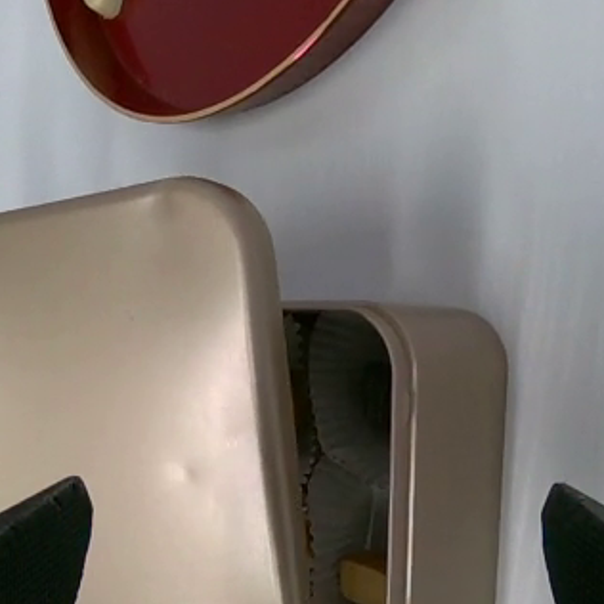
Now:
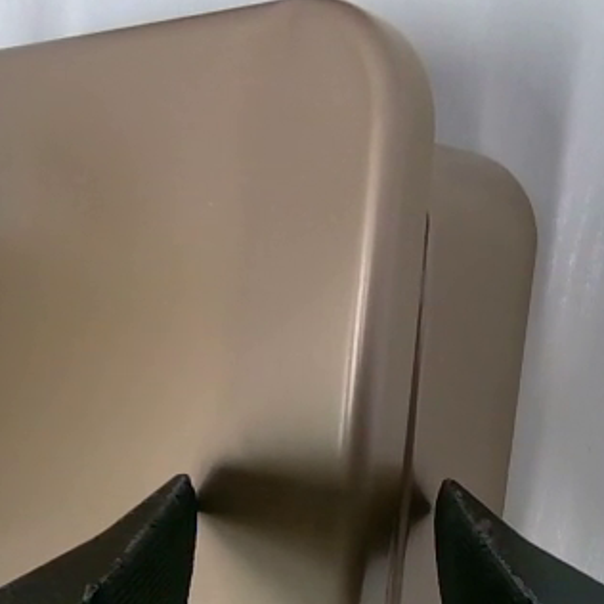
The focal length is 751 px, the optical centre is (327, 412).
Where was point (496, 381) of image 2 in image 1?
[474, 466]
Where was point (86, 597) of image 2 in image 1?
on the gripper
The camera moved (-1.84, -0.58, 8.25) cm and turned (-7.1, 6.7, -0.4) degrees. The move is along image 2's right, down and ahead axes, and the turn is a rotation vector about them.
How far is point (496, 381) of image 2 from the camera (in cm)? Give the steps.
Match in image 1: (474, 466)
Lens distortion: small
With the camera's turn undone = (474, 466) rotated by (7.1, -6.7, 0.4) degrees = (384, 373)
Parallax in x = 384 - 496 = -112 px
Pixels from centre = 384 - 327 = 57 px
Depth = (focal length * move right - pixels from centre * move ahead) / parallax = (751 * (-1.84) - 57 * 8.25) / (-112) = (-1381.84 - 470.25) / (-112) = -1852.09 / (-112) = 16.5 cm
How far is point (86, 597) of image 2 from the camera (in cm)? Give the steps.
Match in image 1: it moves with the camera, so can't triangulate
Estimated depth ~ 8.9 cm
